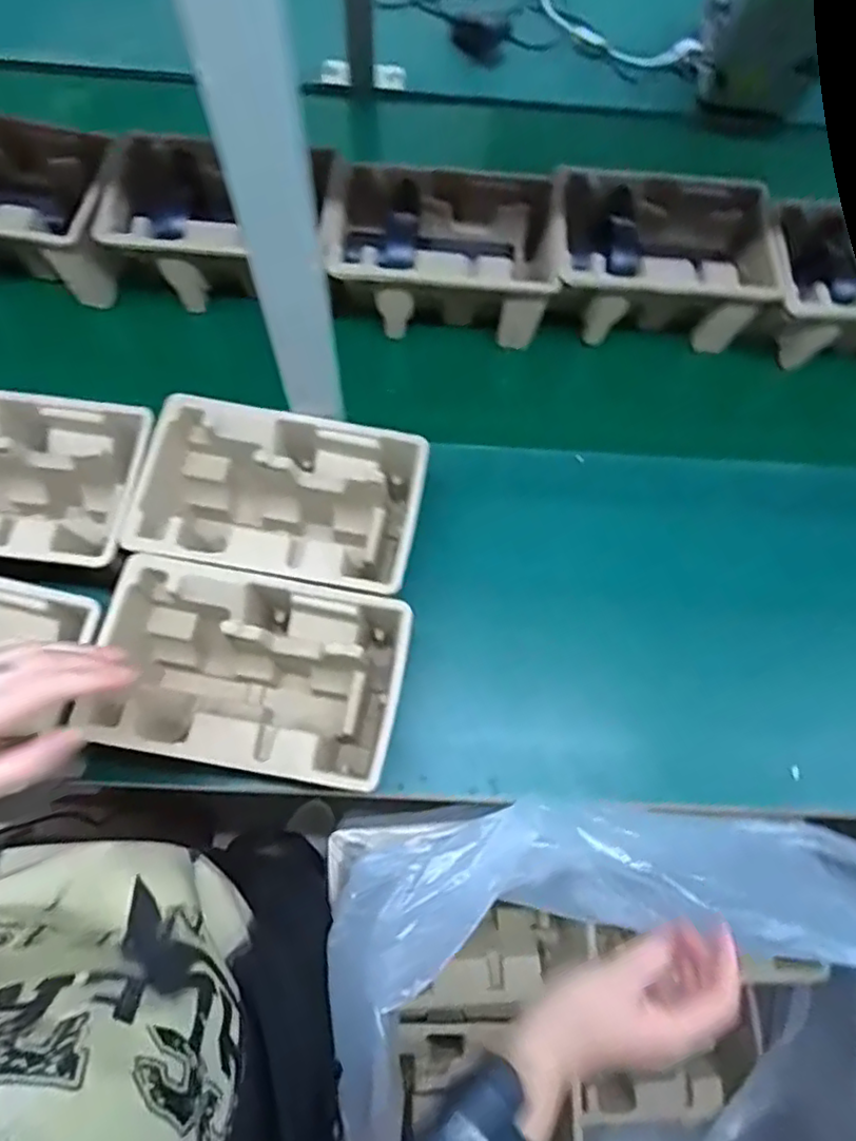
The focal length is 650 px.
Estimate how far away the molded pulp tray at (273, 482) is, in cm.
56.5
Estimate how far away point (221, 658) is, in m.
0.471
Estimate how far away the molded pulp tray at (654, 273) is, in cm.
69.6
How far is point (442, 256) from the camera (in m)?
0.631
